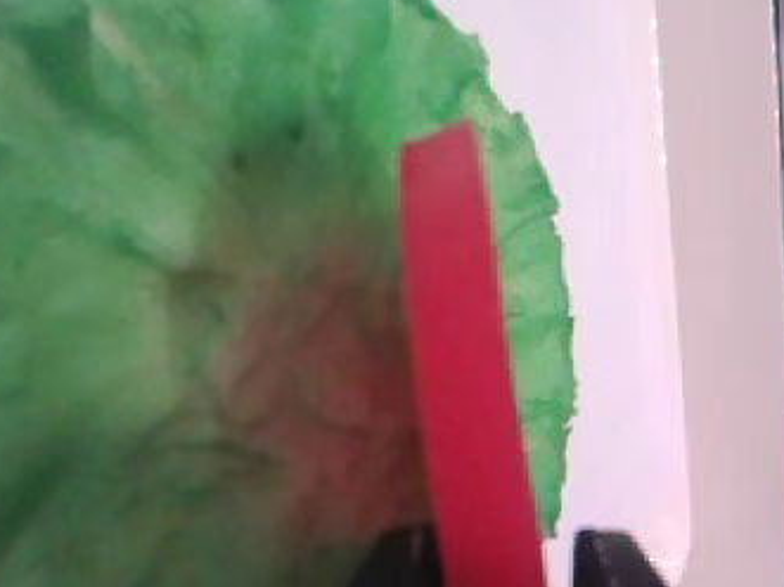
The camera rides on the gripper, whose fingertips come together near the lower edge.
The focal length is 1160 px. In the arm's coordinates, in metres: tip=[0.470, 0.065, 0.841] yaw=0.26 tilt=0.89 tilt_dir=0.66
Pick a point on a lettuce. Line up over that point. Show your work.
Lettuce: pixel (98, 386)
Going straight down, the gripper lands at: (244, 510)
Offset right in the image ~ -0.020 m
Offset up in the image ~ 0.019 m
Image right, in the arm's axes = (cos(yaw), sin(yaw)) = (cos(0.26), sin(0.26)) = (0.966, 0.257)
Image up, in the arm's axes = (-sin(yaw), cos(yaw)) = (-0.257, 0.966)
Move = offset right * image right + offset up * image up = -0.020 * (0.966, 0.257) + 0.019 * (-0.257, 0.966) = (-0.024, 0.013) m
Goal = tip + move = (0.470, 0.065) + (-0.024, 0.013) = (0.446, 0.078) m
Distance to move = sqrt((-0.024)**2 + 0.013**2) = 0.027 m
Lined up to begin with (within 0.02 m)? 0.027 >= 0.02, so no
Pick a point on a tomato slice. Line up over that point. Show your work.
Tomato slice: pixel (477, 505)
Going straight down, the gripper lands at: (244, 510)
Offset right in the image ~ -0.014 m (as if seen from straight overhead; perspective puts the point's pixel right of the landing spot)
Offset up in the image ~ 0.012 m
Image right, in the arm's axes = (cos(yaw), sin(yaw)) = (cos(0.26), sin(0.26)) = (0.966, 0.257)
Image up, in the arm's axes = (-sin(yaw), cos(yaw)) = (-0.257, 0.966)
Move = offset right * image right + offset up * image up = -0.014 * (0.966, 0.257) + 0.012 * (-0.257, 0.966) = (-0.017, 0.008) m
Goal = tip + move = (0.470, 0.065) + (-0.017, 0.008) = (0.453, 0.073) m
Distance to move = sqrt((-0.017)**2 + 0.008**2) = 0.019 m
Lined up to begin with (within 0.02 m)? 0.019 < 0.02, so yes
